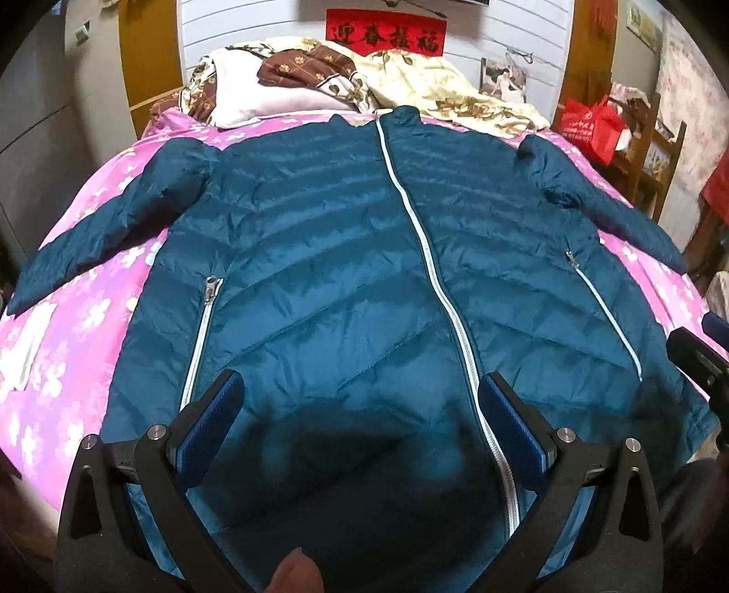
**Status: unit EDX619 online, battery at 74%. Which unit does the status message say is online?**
EDX619

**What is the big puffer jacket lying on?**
A bed with a pink flowered sheet

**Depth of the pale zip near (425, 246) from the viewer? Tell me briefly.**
The pale zip near (425, 246) sits about 23.9cm away.

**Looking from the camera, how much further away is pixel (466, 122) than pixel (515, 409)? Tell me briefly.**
That's about 55.4cm.

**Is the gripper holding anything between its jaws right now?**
No, the jaws are open with nothing gripped between them.

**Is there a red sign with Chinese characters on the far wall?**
Yes, a red sign with Chinese characters is on the white wall at the back.

